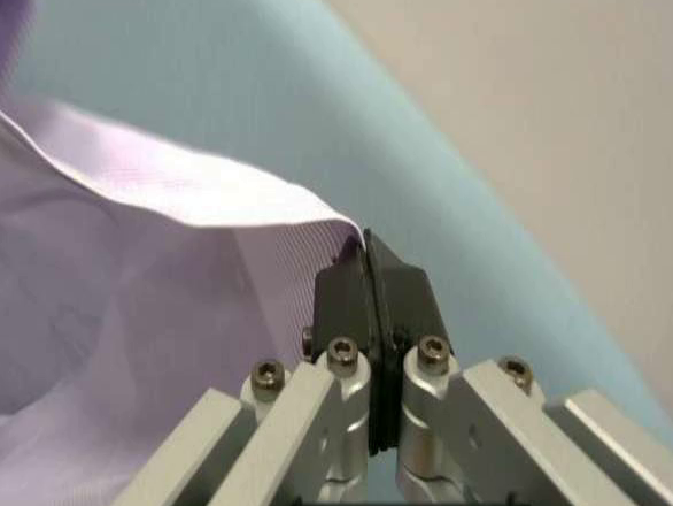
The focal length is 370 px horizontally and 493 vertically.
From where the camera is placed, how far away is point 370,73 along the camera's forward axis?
1.336 ft

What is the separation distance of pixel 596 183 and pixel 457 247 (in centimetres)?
15.5

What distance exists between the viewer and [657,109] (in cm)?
36.0

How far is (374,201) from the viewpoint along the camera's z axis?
0.406 m

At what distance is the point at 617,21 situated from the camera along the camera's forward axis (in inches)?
13.95

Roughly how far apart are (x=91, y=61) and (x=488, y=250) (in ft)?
1.779

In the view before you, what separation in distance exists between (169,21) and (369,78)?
246mm

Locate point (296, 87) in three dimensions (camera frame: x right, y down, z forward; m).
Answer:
(-0.043, -0.134, 0.406)

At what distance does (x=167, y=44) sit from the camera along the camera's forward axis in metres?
0.450

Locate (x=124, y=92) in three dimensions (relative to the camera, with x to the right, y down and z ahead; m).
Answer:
(-0.285, -0.161, 0.494)

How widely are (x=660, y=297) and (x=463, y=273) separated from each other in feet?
0.700

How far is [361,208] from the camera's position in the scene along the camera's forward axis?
41.3 cm

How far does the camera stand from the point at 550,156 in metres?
0.406

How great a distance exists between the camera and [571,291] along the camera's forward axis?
42.0 cm

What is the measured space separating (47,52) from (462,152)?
586 millimetres

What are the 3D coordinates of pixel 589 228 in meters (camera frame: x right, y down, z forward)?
(0.275, -0.020, 0.409)

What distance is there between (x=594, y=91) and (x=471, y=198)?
13.8cm

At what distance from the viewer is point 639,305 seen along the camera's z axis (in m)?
0.411
